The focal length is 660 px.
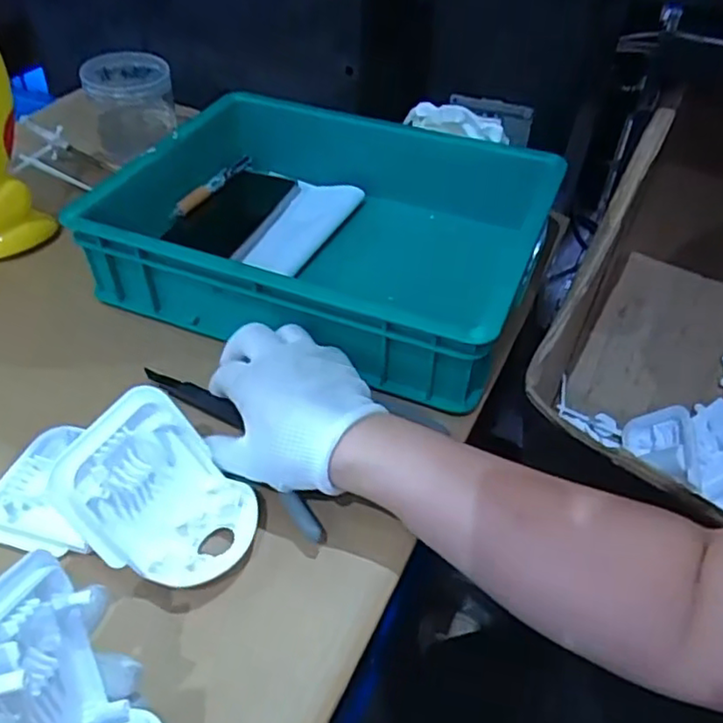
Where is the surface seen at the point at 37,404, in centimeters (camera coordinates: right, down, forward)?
(-22.8, 3.1, 46.6)

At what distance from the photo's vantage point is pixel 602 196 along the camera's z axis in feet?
4.34

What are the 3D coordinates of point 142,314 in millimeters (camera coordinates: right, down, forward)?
(-174, -37, 526)

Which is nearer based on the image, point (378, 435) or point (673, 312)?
point (378, 435)

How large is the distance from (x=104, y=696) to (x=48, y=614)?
0.191 ft

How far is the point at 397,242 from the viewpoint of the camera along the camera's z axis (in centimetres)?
60.9

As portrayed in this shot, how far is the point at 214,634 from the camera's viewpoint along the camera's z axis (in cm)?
35.6

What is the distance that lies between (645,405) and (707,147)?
0.33 meters

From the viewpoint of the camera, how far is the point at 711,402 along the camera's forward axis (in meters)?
0.76

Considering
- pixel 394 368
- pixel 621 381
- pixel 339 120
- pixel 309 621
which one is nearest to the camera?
pixel 309 621

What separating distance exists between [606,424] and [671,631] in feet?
1.48

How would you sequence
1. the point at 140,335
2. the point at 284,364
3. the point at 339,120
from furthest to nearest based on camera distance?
1. the point at 339,120
2. the point at 140,335
3. the point at 284,364

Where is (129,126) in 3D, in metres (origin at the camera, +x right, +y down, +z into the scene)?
(-0.240, -0.243, 0.683)

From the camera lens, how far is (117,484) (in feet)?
1.19

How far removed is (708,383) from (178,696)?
2.215 feet

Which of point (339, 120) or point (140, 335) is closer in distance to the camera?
point (140, 335)

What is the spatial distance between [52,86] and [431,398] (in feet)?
2.55

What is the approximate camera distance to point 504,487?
360 millimetres

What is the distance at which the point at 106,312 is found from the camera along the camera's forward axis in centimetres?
52.8

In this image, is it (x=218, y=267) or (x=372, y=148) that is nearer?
(x=218, y=267)

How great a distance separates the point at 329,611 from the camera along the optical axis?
36.9cm

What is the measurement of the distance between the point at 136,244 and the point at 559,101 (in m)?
0.80

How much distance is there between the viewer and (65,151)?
0.66 metres
